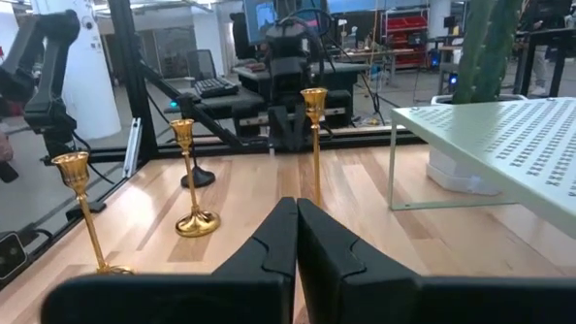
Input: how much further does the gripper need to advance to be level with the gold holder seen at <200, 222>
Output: Still 305 mm.
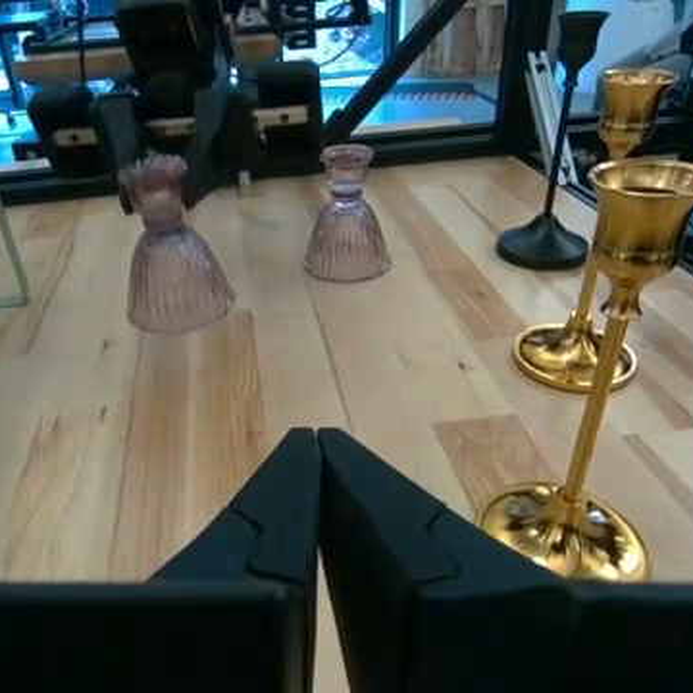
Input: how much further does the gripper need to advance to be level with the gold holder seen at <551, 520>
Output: Still 126 mm.
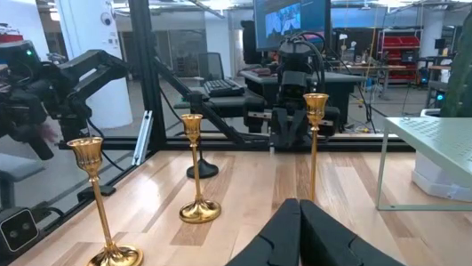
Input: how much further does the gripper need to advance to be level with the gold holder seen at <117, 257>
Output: Still 197 mm.
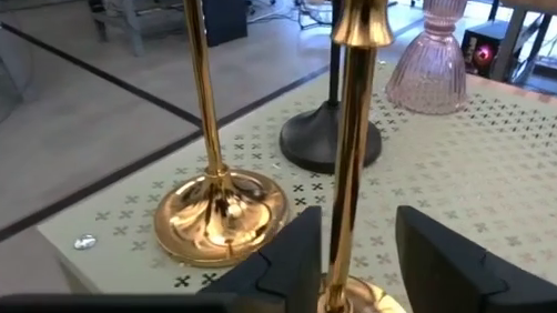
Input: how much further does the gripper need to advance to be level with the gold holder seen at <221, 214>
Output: Still 58 mm.
